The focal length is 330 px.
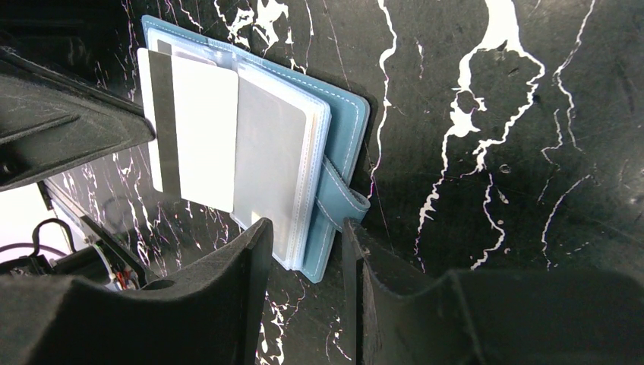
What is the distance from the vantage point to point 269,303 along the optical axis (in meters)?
0.24

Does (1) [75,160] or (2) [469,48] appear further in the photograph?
(1) [75,160]

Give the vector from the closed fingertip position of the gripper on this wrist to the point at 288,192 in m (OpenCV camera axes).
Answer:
(-0.009, -0.014, 0.008)

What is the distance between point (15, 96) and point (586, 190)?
9.37 inches

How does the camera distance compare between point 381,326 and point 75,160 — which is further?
point 75,160

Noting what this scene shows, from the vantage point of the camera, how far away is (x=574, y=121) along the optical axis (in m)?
0.09

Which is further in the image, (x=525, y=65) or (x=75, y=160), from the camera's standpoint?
(x=75, y=160)

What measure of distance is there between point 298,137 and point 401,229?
6.0cm

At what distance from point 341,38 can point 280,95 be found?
0.03 metres

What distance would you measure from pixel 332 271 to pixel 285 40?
119 millimetres

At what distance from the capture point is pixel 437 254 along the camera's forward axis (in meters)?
0.14

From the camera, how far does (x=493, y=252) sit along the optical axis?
12.0 centimetres

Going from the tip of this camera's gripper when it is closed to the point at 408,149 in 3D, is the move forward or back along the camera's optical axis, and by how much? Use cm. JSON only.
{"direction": "back", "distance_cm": 2.2}

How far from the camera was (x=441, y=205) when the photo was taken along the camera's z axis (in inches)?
4.98

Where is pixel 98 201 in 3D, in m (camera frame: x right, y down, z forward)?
(-0.301, 0.021, 0.438)

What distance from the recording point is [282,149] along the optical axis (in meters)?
0.15

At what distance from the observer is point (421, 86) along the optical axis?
11.6 cm

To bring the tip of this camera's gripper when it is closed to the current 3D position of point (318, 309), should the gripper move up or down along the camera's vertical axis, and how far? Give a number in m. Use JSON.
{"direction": "down", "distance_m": 0.058}

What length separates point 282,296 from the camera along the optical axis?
22.3 centimetres

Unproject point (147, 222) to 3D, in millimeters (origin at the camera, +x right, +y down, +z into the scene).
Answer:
(-183, 38, 343)

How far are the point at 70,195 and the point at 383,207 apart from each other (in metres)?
0.59

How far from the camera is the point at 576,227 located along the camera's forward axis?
0.10 meters

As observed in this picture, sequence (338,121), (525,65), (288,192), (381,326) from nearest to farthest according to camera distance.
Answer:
(381,326), (525,65), (338,121), (288,192)

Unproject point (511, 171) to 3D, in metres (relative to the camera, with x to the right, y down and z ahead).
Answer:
(0.062, -0.005, 0.107)

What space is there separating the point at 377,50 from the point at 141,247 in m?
0.37

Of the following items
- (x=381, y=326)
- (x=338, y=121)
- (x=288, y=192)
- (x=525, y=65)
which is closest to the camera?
(x=381, y=326)

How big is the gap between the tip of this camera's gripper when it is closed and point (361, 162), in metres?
0.04
